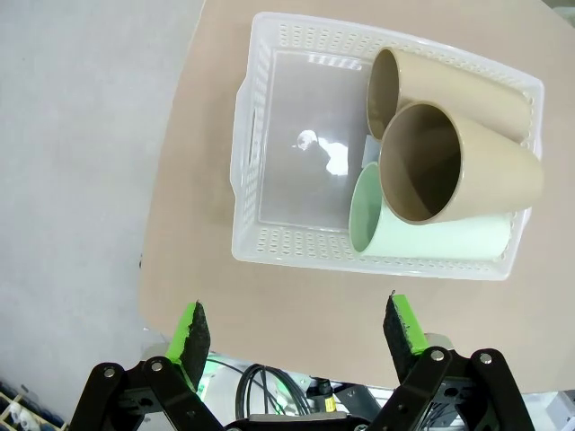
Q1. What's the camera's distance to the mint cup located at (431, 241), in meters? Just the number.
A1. 0.272

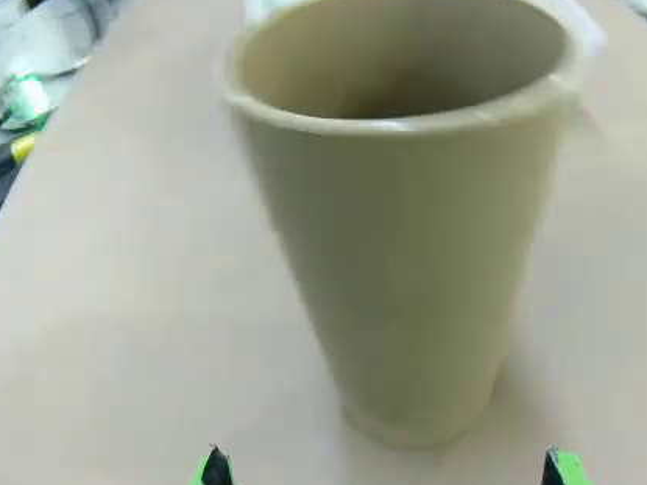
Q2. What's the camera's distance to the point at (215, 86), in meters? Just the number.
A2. 0.468

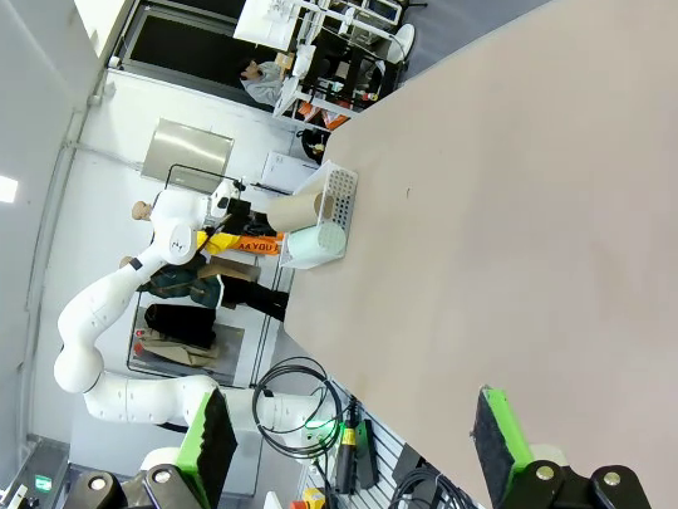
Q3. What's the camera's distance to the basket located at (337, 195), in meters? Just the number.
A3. 0.918

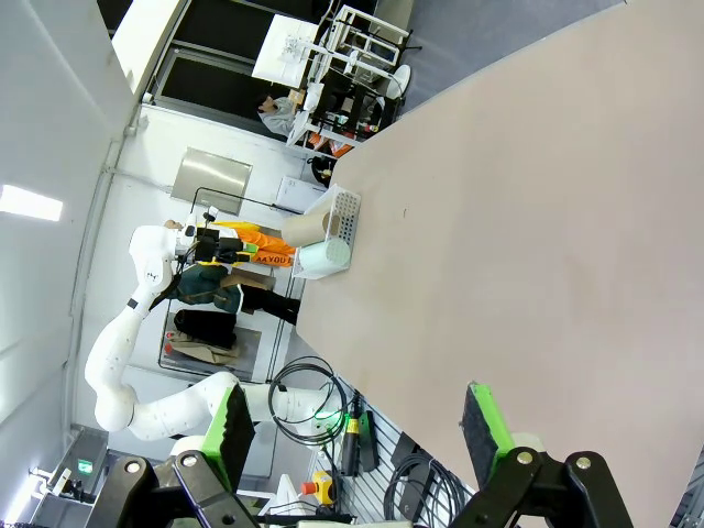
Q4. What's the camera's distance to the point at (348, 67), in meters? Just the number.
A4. 3.035

